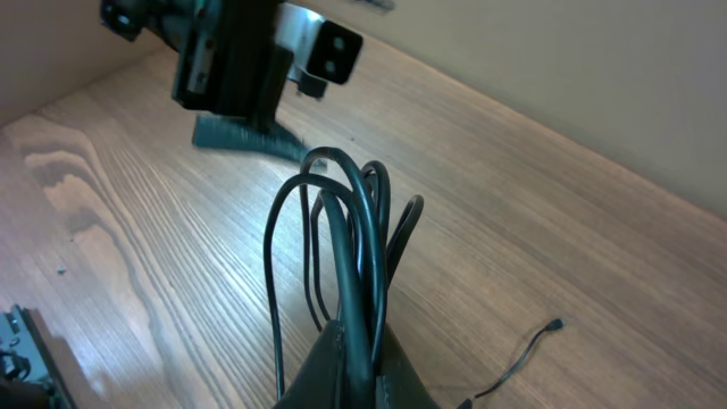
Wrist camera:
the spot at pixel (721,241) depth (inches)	19.1
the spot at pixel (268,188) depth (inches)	22.2
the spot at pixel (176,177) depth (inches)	23.0
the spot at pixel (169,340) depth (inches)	17.4
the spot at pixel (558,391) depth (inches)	15.6
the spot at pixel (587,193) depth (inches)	21.1
